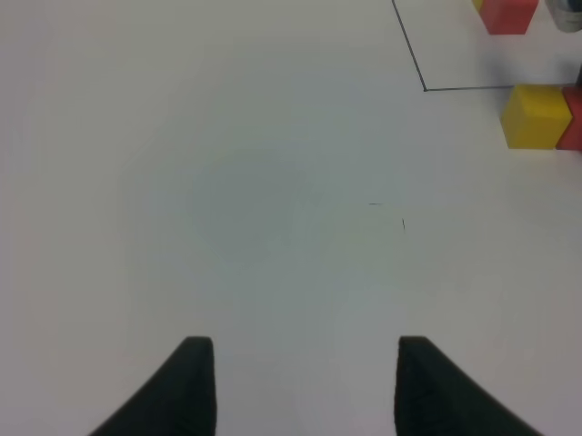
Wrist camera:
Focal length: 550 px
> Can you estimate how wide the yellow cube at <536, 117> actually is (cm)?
About 4.8cm
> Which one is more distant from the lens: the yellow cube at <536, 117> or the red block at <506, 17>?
The red block
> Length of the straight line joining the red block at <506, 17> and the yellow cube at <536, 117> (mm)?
About 156mm
